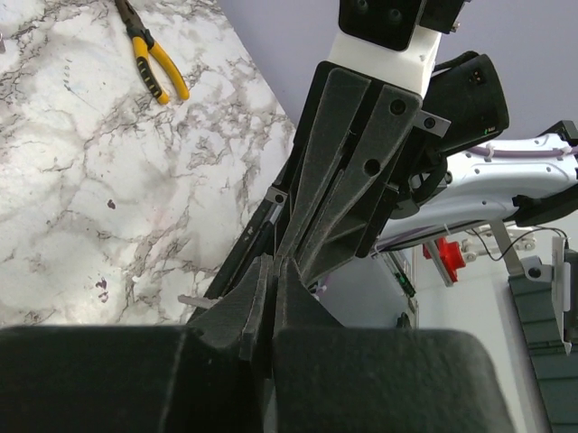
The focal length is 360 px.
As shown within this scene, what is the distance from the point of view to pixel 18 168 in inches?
11.27

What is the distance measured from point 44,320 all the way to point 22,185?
0.111 metres

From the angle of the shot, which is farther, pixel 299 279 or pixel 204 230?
pixel 204 230

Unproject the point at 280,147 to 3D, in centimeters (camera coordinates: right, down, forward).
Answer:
(-2.2, -13.6, 65.8)

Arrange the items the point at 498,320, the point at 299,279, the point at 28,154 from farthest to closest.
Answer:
the point at 498,320
the point at 28,154
the point at 299,279

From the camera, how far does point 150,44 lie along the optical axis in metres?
0.438

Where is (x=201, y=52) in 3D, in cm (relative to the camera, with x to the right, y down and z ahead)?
(-14.0, -26.1, 54.6)

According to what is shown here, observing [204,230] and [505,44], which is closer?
[204,230]

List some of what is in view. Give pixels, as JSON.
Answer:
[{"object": "key", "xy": [194, 300]}]

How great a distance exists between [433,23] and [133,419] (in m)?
0.205

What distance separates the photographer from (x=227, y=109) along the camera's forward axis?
556mm

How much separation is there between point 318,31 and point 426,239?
0.469 m

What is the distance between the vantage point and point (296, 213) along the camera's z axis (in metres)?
0.171

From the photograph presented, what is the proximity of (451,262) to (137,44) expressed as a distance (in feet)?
4.269

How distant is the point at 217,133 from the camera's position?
51.6 cm

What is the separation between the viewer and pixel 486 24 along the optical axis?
0.573 m

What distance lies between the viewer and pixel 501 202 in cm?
43.0

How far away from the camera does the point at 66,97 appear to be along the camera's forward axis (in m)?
0.339
